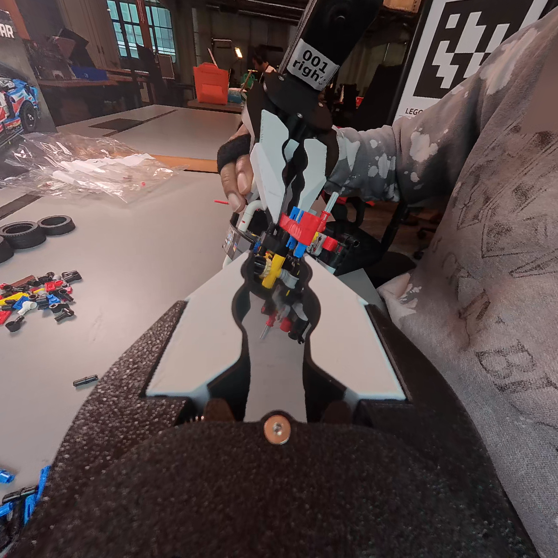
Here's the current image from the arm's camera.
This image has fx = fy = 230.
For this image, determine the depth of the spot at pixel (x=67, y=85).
About 226.1 centimeters from the camera.
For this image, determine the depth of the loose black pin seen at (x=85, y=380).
About 19.8 centimeters from the camera.
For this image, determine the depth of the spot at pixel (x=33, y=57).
About 201.5 centimeters from the camera.
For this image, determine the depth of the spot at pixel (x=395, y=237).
About 202.3 centimeters from the camera.
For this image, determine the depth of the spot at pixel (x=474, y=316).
About 19.2 centimeters from the camera.
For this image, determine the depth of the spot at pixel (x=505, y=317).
About 17.0 centimeters from the camera.
